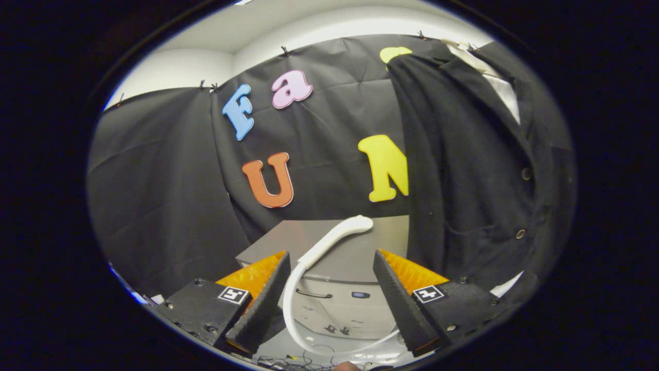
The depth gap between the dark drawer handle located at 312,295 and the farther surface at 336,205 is 42 cm.
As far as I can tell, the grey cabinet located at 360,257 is 36 cm from the camera.
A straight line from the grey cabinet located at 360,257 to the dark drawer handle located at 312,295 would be 18 cm long.
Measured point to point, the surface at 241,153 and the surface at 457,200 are 92 cm apart.
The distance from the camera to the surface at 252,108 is 68 cm.
